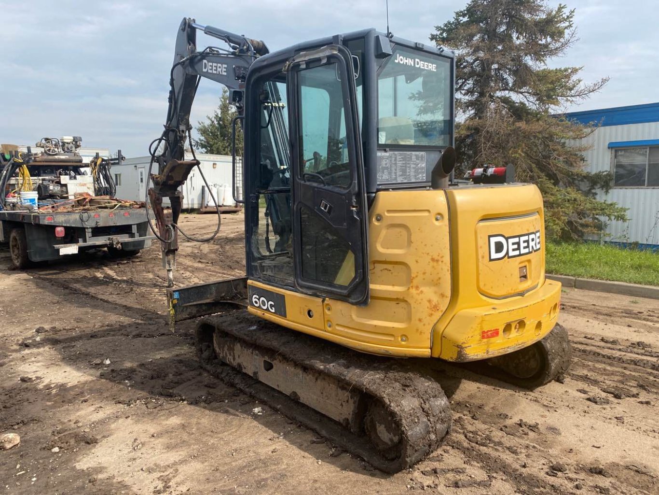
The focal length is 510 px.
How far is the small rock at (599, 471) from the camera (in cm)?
334.6
